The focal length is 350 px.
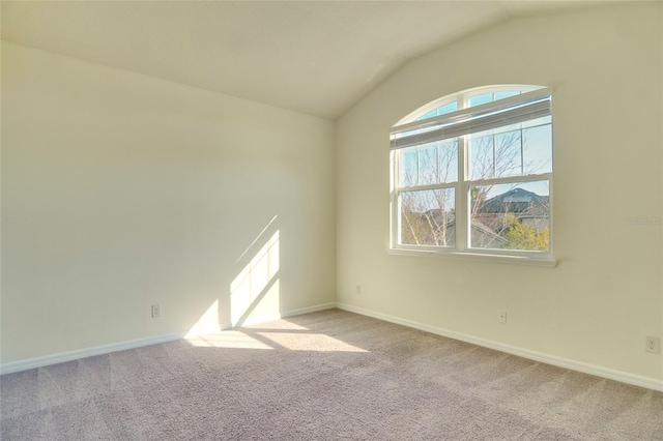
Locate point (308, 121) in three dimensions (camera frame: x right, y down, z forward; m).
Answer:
(-0.29, -1.25, 4.44)

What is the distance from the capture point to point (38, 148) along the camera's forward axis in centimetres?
271

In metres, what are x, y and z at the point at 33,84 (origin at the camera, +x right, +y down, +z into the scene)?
(-2.29, -1.05, 2.70)

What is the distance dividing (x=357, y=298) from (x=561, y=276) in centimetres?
230

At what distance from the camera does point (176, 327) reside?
3365 mm

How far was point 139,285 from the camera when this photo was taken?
10.3 feet

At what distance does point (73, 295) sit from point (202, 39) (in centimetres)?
233

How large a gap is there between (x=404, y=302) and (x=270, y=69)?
2787 mm

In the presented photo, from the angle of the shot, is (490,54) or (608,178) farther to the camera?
(490,54)

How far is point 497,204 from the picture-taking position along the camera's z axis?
319 cm

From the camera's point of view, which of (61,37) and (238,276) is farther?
(238,276)

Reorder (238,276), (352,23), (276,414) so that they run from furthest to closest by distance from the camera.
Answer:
(238,276)
(352,23)
(276,414)

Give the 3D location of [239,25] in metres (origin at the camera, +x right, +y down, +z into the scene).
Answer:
(-0.73, -1.56, 2.80)

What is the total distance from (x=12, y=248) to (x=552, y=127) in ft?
13.9

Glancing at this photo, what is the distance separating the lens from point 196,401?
2211 millimetres

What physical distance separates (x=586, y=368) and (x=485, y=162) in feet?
6.01

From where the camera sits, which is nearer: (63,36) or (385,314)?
(63,36)

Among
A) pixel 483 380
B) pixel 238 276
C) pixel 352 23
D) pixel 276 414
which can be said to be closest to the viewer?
pixel 276 414

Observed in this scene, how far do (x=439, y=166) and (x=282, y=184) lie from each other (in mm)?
1792

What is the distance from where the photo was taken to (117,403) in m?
2.18

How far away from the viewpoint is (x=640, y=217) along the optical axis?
240cm

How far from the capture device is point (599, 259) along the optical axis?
8.42ft

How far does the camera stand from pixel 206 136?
3.55 m
